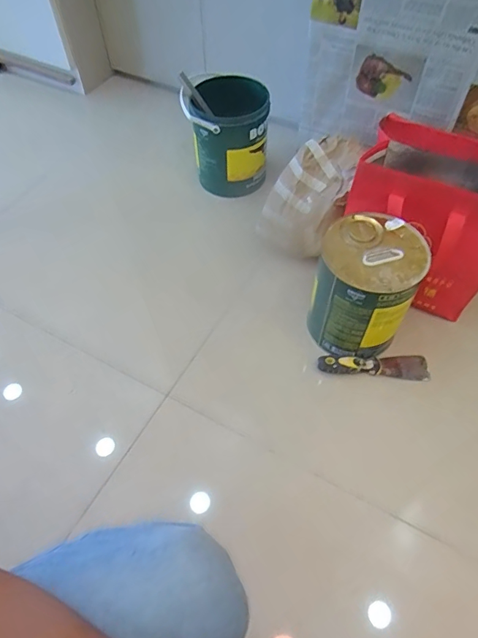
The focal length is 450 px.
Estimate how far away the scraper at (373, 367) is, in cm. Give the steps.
Endpoints: (317, 368), (428, 368)
Real size ~ 19.5 cm
Size in the image = 428 - 317 = 111 px
Distance = focal length * real size / size in the image = 450 * 19.5 / 111 = 79.1 cm
